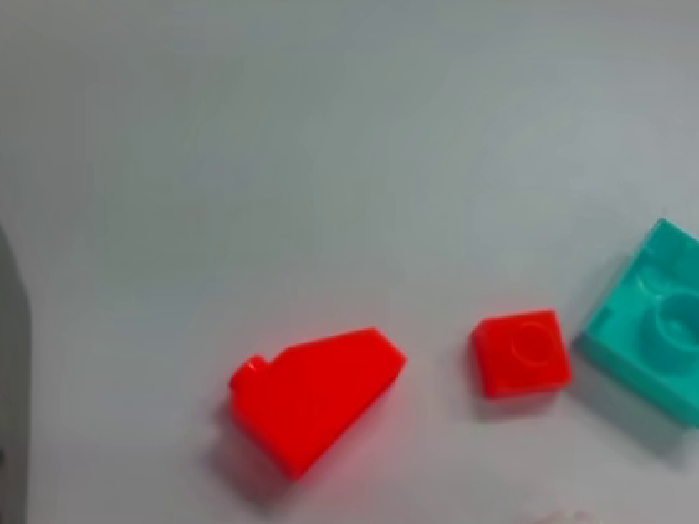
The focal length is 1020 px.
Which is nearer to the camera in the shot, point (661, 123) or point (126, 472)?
point (126, 472)

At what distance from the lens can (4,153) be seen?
22.9cm

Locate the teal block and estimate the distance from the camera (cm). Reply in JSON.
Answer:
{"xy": [678, 323], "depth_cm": 22.4}

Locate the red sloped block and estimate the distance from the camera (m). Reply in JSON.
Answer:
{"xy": [316, 395], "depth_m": 0.202}

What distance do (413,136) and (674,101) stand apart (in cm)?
6.3

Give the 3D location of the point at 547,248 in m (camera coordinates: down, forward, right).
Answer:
(-0.003, 0.233, 0.044)

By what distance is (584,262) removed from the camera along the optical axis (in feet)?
0.763

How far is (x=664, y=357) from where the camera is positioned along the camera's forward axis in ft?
0.719

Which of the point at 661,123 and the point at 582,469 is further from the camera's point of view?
the point at 661,123

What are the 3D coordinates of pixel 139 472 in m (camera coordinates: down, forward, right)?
(0.043, 0.207, -0.043)

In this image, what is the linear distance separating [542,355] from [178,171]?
0.296 feet

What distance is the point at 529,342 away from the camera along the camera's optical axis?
0.216m

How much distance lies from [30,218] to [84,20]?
0.172 ft

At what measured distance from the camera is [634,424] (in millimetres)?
221

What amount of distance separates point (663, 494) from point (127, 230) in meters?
0.126

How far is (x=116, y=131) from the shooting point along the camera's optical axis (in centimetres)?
23.4

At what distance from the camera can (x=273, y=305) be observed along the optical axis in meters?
0.222

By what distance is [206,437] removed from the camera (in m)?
0.211

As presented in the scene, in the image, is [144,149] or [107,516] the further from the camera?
[144,149]
